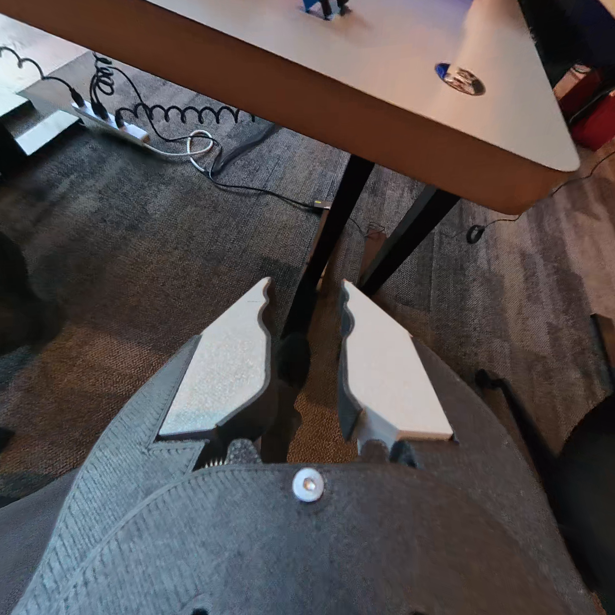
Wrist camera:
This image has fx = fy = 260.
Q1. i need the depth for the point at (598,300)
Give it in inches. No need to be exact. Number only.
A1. 45

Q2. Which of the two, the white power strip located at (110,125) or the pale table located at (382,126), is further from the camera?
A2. white power strip

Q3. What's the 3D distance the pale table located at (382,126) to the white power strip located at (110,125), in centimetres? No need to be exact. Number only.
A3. 124

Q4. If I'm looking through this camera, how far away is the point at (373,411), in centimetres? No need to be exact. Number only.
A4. 7

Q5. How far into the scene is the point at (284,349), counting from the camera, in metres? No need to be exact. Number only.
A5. 0.77

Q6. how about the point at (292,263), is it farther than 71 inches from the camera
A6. No

